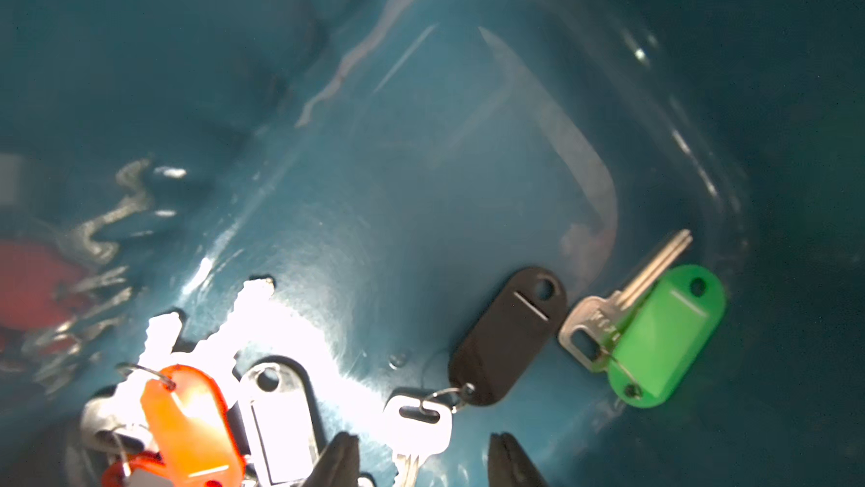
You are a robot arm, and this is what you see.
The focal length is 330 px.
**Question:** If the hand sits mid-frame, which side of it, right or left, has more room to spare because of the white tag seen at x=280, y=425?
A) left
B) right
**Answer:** B) right

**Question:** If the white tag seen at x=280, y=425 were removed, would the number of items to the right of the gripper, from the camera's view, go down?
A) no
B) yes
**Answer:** A) no

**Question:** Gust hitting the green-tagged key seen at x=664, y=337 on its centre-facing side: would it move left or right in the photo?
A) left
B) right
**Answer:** B) right

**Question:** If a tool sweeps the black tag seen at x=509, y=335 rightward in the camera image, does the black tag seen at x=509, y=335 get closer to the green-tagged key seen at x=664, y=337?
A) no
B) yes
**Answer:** B) yes

